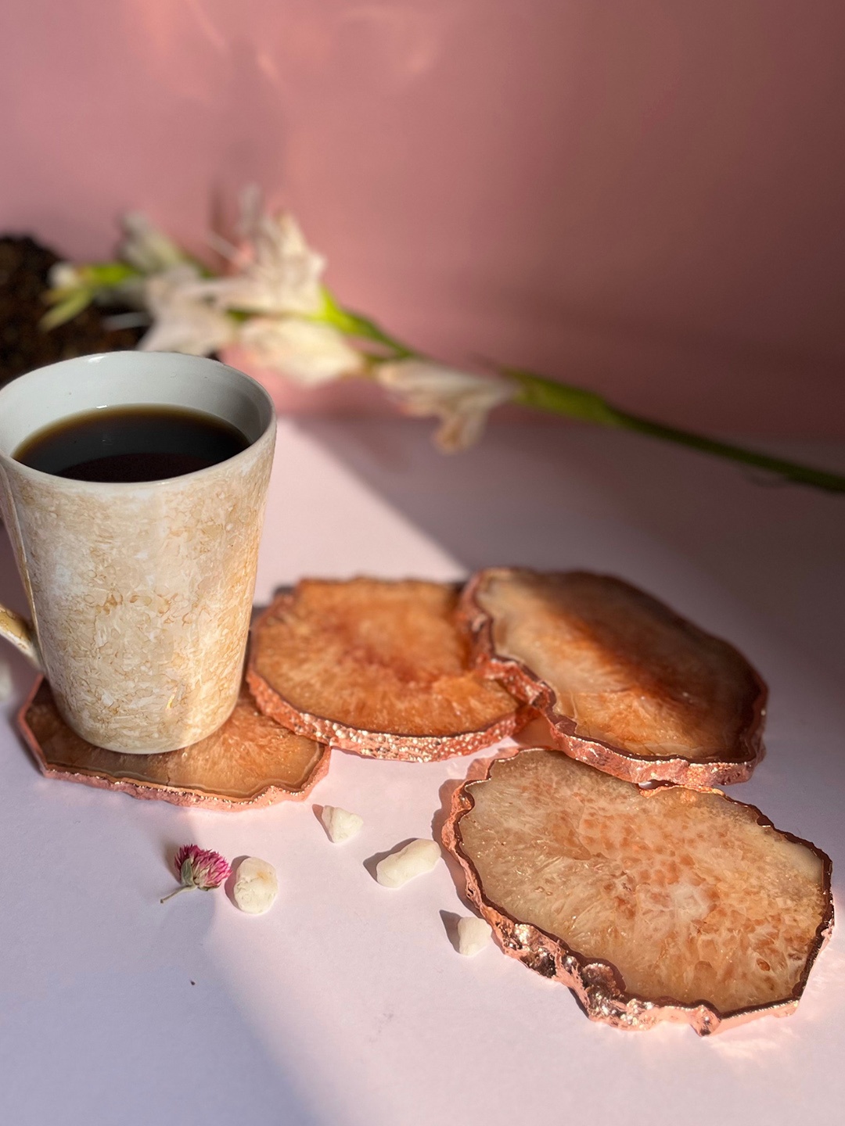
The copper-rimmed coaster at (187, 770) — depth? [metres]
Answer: Approximately 0.488 meters
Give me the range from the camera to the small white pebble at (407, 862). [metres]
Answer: Approximately 0.467 meters
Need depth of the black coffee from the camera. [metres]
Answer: Approximately 0.474 meters
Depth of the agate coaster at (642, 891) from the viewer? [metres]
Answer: Approximately 0.452 meters
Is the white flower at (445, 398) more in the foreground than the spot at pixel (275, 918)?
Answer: No
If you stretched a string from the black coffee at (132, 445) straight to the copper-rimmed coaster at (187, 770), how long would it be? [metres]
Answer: Approximately 0.102 meters
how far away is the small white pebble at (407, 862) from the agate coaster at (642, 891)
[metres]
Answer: Approximately 0.069 meters
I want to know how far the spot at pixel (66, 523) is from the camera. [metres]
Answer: Approximately 0.432 meters
